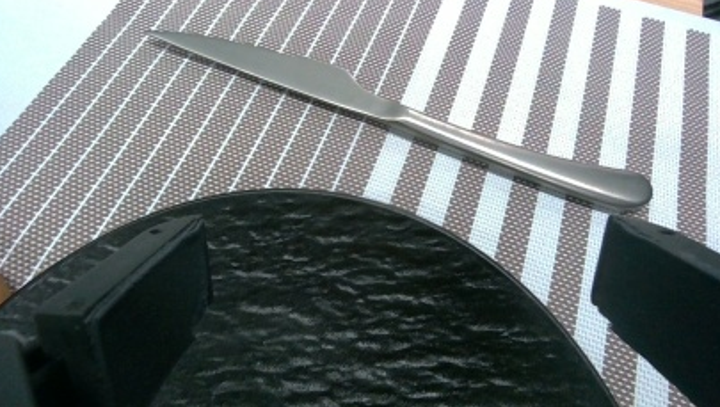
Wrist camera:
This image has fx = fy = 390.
Work out how far the knife at pixel x=406, y=116 is from the plate at pixel x=361, y=311. In mm, please. Answer in JSON.
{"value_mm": 85}
Estimate depth: the mat at pixel x=255, y=105. In mm, please. Answer in JSON.
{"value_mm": 172}
From this vantage point, how far off is the spot at x=488, y=9? In mm, please. Answer in JSON.
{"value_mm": 200}
